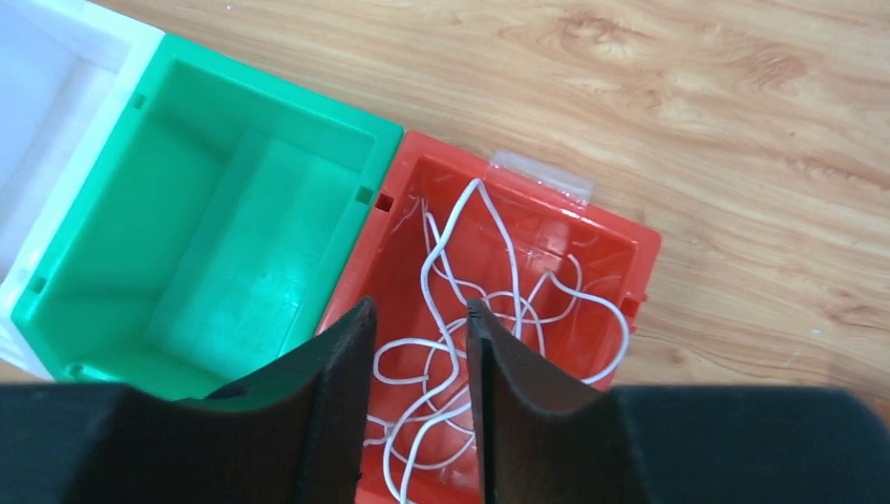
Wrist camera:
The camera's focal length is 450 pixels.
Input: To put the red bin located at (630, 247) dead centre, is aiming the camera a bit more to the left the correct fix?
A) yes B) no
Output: B
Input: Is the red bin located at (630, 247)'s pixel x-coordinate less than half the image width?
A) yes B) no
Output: B
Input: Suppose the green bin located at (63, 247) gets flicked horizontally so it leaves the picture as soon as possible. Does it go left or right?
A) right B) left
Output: B
